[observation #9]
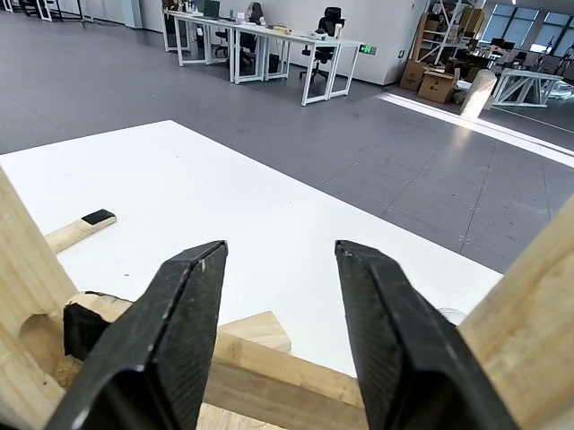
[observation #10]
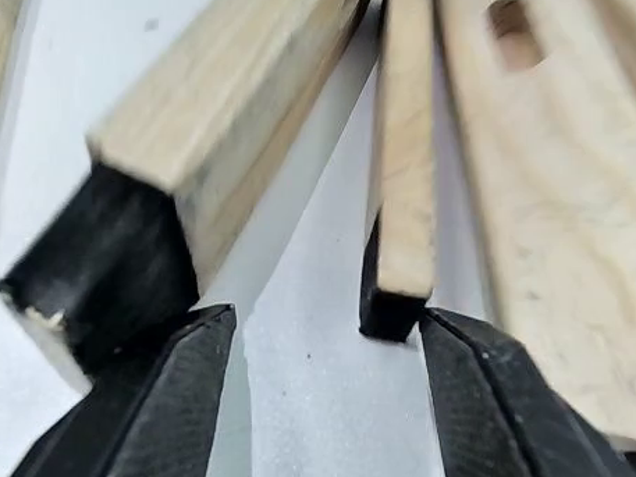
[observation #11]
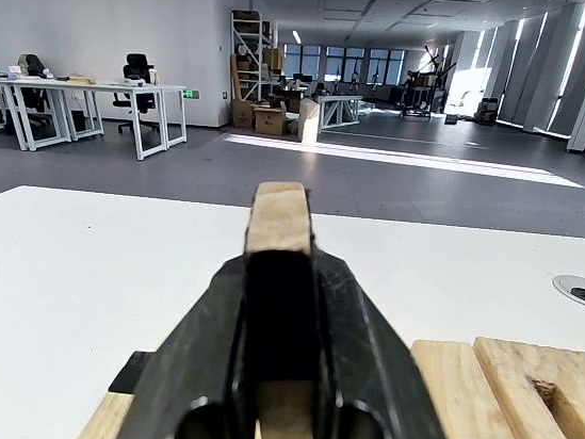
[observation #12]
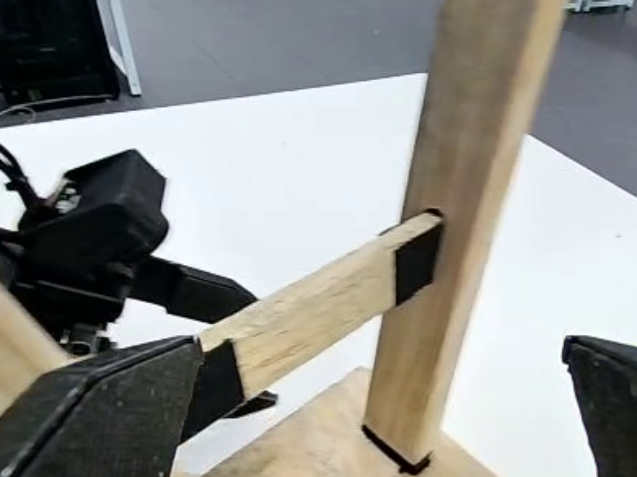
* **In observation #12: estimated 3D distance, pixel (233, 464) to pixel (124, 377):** 200 mm
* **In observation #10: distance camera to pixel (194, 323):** 80 mm
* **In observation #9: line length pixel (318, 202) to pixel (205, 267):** 377 mm
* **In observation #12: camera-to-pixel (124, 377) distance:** 77 mm
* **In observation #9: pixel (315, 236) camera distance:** 374 mm
